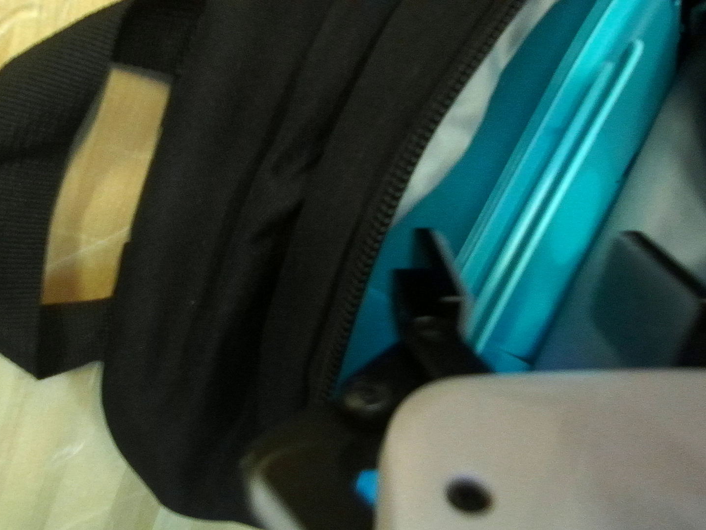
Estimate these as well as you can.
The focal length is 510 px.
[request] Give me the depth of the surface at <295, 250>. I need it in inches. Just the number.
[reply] 6.5
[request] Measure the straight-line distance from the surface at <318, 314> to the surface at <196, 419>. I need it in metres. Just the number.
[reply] 0.076
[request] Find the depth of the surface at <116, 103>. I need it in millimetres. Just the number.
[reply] 153
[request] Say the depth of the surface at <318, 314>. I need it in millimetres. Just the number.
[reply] 161
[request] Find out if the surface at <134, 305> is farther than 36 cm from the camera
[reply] no
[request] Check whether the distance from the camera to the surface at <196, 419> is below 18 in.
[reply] yes
